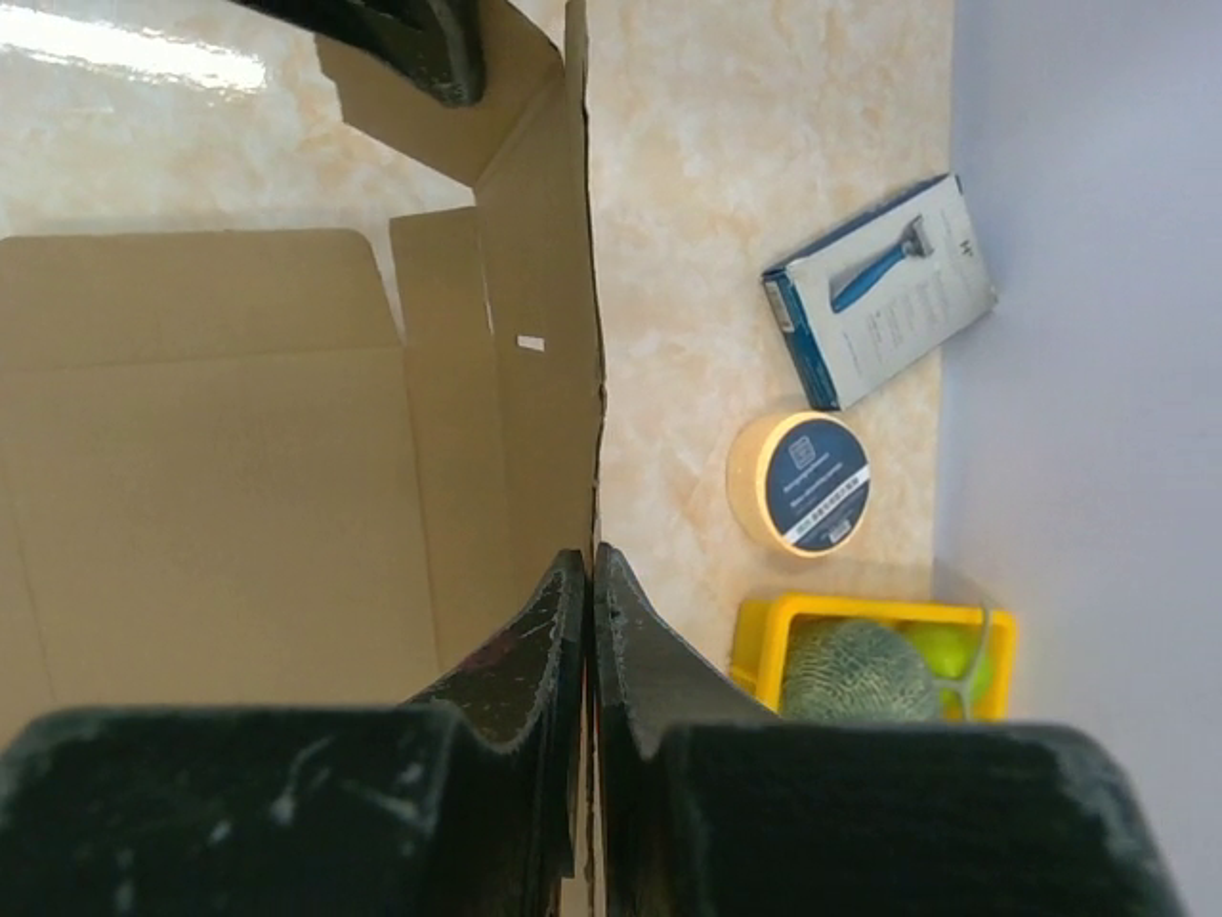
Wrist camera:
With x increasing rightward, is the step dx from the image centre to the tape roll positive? Yes.
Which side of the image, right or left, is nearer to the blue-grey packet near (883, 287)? Right.
